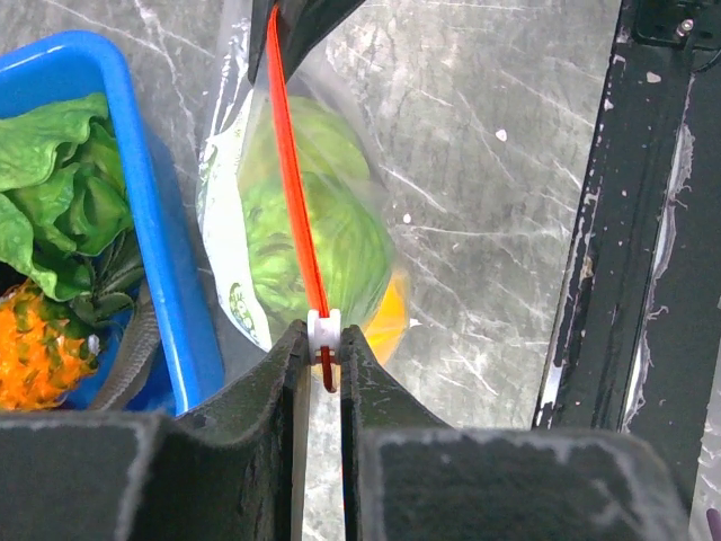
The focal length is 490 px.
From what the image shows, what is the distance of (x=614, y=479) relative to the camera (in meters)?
0.03

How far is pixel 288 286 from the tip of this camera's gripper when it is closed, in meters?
0.03

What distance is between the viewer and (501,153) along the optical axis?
0.41 m

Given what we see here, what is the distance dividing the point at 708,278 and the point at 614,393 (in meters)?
0.11

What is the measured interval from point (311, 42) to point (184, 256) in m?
0.23

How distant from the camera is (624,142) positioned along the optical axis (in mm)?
400

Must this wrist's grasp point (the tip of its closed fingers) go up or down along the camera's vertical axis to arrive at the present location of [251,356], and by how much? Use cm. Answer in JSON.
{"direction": "down", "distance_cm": 5.5}

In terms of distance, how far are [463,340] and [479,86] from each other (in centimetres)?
21.9

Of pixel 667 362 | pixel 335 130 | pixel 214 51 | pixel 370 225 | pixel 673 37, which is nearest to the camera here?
pixel 370 225

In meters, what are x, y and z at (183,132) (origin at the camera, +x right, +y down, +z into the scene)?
(-0.167, -0.129, 0.452)

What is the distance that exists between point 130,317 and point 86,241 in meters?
0.08

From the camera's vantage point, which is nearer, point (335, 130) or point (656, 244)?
point (335, 130)

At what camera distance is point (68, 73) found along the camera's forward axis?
0.35 metres

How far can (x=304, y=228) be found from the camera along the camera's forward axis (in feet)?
0.51

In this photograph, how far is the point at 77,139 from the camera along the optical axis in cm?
31.2

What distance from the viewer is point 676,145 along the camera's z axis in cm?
39.2

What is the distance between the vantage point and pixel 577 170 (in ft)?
1.32

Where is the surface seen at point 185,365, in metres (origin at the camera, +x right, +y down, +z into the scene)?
(-0.106, 0.058, 0.292)

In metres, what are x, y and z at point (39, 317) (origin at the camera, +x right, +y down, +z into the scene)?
(-0.235, 0.034, 0.348)

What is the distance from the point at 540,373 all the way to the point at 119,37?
50.0cm

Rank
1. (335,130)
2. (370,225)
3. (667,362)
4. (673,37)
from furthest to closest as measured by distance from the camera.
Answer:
(673,37)
(667,362)
(335,130)
(370,225)

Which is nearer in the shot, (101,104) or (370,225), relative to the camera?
(370,225)

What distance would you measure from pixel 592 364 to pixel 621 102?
21.7cm

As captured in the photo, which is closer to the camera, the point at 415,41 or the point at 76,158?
the point at 76,158

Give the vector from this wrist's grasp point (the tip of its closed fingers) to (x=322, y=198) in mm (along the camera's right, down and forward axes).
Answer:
(-5, -46, 39)

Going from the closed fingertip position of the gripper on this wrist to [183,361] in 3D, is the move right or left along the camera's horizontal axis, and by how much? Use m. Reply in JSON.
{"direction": "left", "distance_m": 0.098}

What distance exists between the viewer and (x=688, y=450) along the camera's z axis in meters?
0.36
